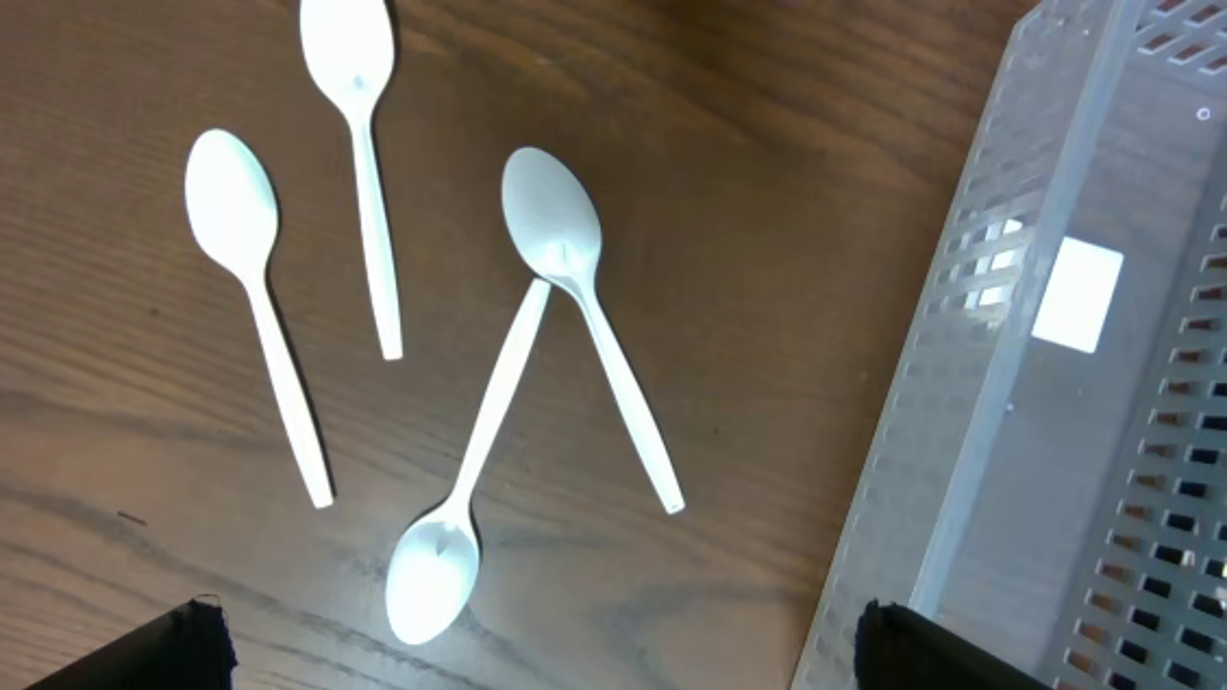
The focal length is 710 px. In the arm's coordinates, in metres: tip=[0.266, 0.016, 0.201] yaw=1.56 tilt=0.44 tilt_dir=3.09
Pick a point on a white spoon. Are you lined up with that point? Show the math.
White spoon: pixel (233, 214)
Spot straight below the gripper: (523, 464)
Error right in the picture: about -0.124 m
Error up in the picture: about 0.105 m
Picture right, in the arm's axes = (cos(yaw), sin(yaw)) = (cos(1.56), sin(1.56)) = (0.011, 1.000)
Picture up, in the arm's axes = (-sin(yaw), cos(yaw)) = (-1.000, 0.011)
Move = error right * picture right + error up * picture up = -0.124 * (0.011, 1.000) + 0.105 * (-1.000, 0.011) = (-0.106, -0.123) m
New position = tip + move = (0.266, 0.016) + (-0.106, -0.123) = (0.160, -0.107) m
Length of the move = sqrt((-0.106)^2 + (-0.123)^2) = 0.162 m
Lined up (within 0.02 m)? 0.162 >= 0.02, so no
